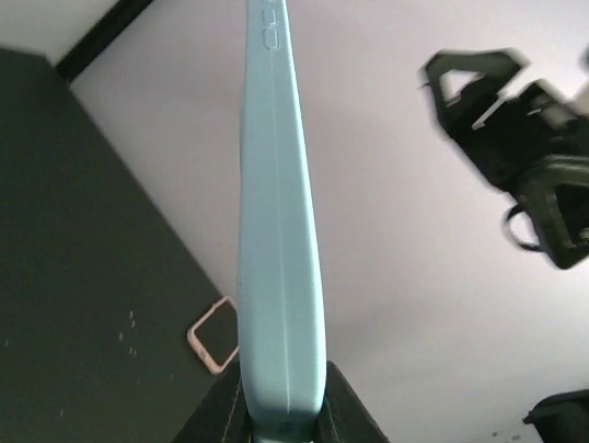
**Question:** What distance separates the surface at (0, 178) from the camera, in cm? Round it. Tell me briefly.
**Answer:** The camera is 48 cm from the surface at (0, 178).

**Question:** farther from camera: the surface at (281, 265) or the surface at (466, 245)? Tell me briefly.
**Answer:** It's the surface at (466, 245).

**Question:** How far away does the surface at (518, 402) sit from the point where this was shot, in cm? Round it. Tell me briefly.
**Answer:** I'd say 78 cm.

